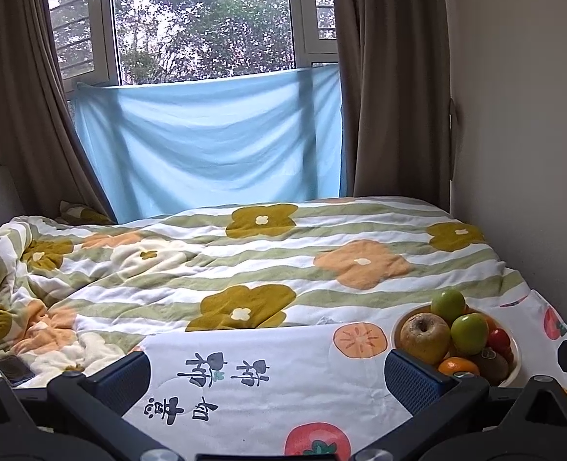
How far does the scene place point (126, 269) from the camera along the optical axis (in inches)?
44.95

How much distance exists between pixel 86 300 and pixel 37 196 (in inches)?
37.58

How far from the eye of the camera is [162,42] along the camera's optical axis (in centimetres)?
154.0

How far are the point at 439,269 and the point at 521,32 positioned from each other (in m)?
0.914

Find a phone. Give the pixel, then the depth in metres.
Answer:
[14, 369], 0.715 metres

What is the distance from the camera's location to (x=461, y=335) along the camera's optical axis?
0.427 m

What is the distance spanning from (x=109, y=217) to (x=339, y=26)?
4.770 feet

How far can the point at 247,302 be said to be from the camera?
0.961 m

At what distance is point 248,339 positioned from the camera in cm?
55.6

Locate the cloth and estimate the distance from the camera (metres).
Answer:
(273, 387), 0.460 metres

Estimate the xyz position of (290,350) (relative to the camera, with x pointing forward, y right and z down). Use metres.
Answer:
(0.527, 0.011, 0.179)

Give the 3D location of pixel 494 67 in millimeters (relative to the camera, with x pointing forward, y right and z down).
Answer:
(1154, 825, -661)

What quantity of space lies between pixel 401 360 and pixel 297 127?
5.663ft

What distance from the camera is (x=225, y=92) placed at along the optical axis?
165.5cm

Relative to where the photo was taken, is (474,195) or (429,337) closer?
(429,337)

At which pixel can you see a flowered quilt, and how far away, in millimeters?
(253, 265), 1139 millimeters

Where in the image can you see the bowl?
(515, 358)

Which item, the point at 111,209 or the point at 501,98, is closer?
the point at 501,98

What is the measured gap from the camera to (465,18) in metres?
1.246

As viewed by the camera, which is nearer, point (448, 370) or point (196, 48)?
point (448, 370)

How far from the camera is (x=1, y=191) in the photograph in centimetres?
133.9
